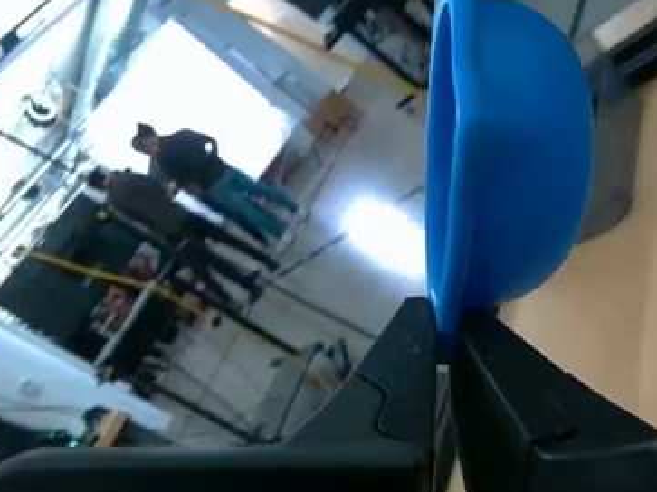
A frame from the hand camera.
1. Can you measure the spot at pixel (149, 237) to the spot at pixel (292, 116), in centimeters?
291.3
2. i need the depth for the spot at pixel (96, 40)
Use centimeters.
501.8
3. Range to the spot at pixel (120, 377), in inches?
108.3
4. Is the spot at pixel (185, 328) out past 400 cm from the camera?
No.
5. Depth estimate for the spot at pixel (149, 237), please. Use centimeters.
280.3
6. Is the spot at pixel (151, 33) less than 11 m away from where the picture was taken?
Yes.
